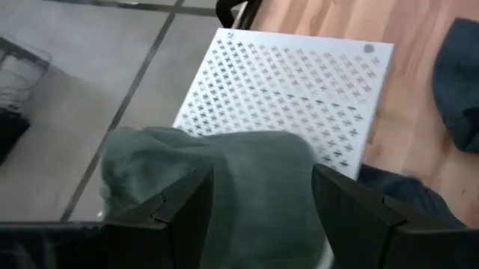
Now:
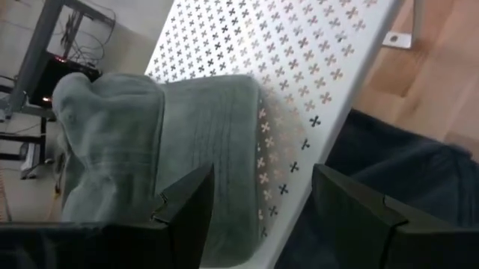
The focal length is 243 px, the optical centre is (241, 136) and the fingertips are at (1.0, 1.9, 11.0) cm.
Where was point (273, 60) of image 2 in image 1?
[303, 121]
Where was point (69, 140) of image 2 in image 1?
[135, 189]
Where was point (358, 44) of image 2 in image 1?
[364, 113]
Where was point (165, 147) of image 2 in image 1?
[243, 189]
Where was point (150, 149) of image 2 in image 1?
[225, 190]
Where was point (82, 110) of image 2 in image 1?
[159, 160]
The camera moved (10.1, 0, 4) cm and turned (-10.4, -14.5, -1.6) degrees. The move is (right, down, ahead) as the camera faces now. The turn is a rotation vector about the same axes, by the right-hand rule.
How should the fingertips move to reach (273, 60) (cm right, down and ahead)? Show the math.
Same point in image 1: (303, 121)
Lens distortion: small
With the camera's turn undone = (303, 121) rotated by (10.4, 14.5, 1.6) degrees = (379, 74)
Parallax in x = 379 - 273 = 106 px
Pixels from centre = 379 - 241 = 138 px
Depth = (focal length * move right - pixels from centre * move ahead) / parallax = (243 * 10.1 - 138 * 4) / 106 = (2454.3 - 552) / 106 = 1902.3 / 106 = 17.9 cm
Right of the camera = (x - centre x) * depth / focal length = (273 - 241) * 17.9 / 243 = 2.4 cm
Down from the camera = (y - centre y) * depth / focal length = (60 - 136) * 17.9 / 243 = -5.6 cm
Offset = (right, down, depth) - fingertips = (2.4, -5.6, 17.9) - (1.0, 1.9, 11.0) = (1.4, -7.5, 6.9) cm
Between the fingers? no
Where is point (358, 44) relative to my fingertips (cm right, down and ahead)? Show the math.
Same point in image 1: (364, 113)
Lens distortion: small
With the camera's turn undone = (364, 113) rotated by (10.4, 14.5, 1.6) degrees = (464, 63)
Parallax in x = 464 - 358 = 106 px
Pixels from centre = 464 - 241 = 223 px
Depth = (focal length * move right - pixels from centre * move ahead) / parallax = (243 * 10.1 - 223 * 4) / 106 = (2454.3 - 892) / 106 = 1562.3 / 106 = 14.7 cm
Right of the camera = (x - centre x) * depth / focal length = (358 - 241) * 14.7 / 243 = 7.1 cm
Down from the camera = (y - centre y) * depth / focal length = (44 - 136) * 14.7 / 243 = -5.6 cm
Offset = (right, down, depth) - fingertips = (7.1, -5.6, 14.7) - (1.0, 1.9, 11.0) = (6.1, -7.5, 3.7) cm
Between the fingers? no
